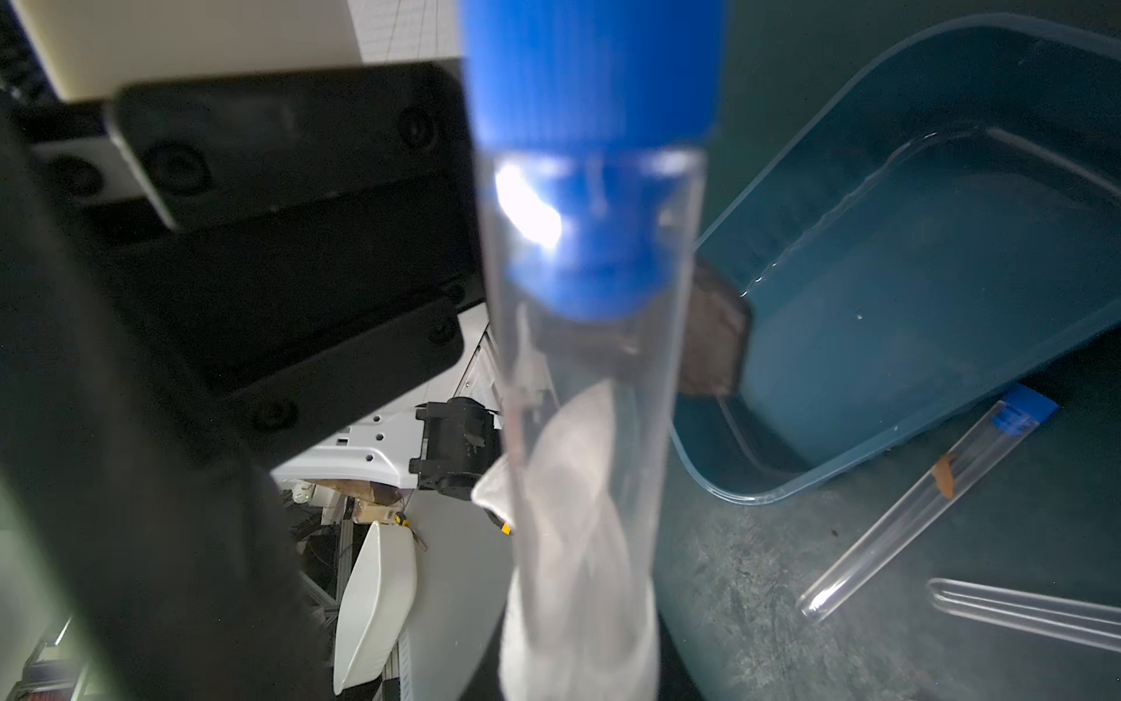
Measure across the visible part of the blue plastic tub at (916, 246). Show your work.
Physical size ≈ 16.6 cm
Edges: (822, 111), (984, 396)
Apparent size = √((984 − 822)² + (396 − 111)²) = 328 px
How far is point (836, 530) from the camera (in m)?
0.230
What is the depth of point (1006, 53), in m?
0.190
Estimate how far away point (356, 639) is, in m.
0.628
